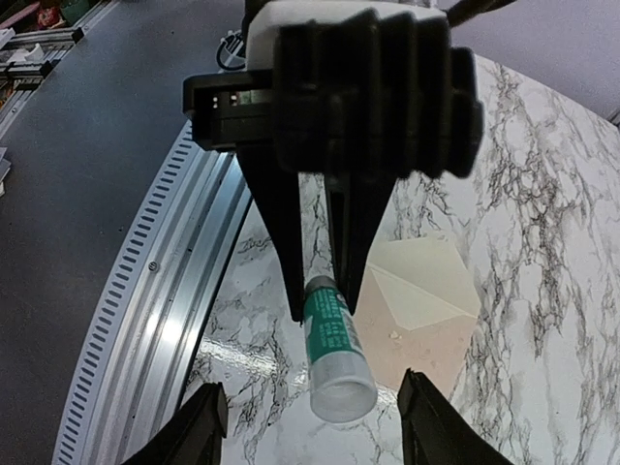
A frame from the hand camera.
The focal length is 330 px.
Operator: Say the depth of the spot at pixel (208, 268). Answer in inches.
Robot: 13.7
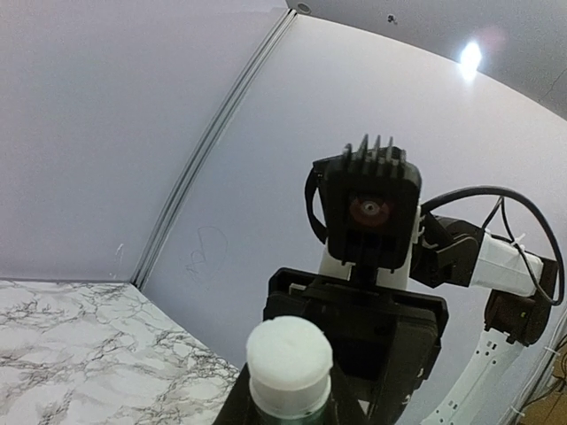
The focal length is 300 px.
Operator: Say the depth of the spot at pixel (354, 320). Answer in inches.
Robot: 5.3
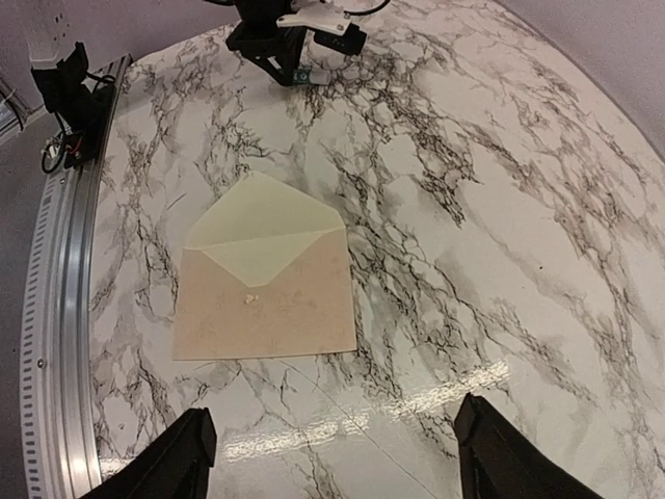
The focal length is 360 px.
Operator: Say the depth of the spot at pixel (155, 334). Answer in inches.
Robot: 11.8
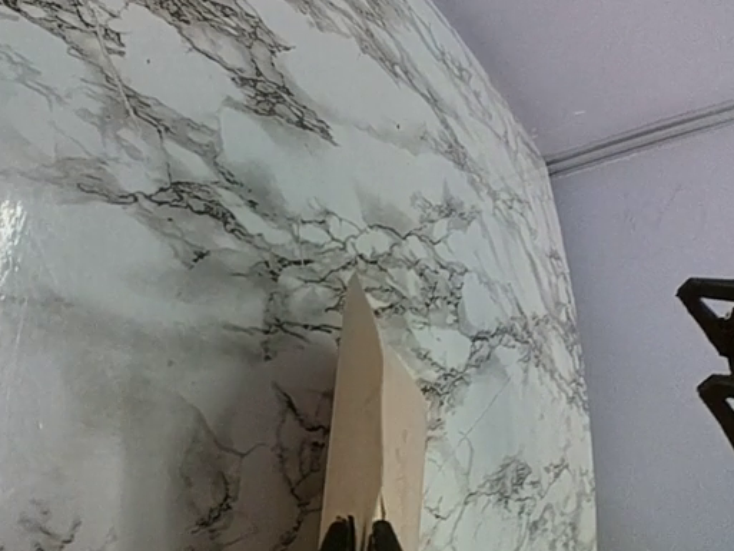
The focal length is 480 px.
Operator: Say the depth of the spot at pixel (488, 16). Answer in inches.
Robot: 21.2
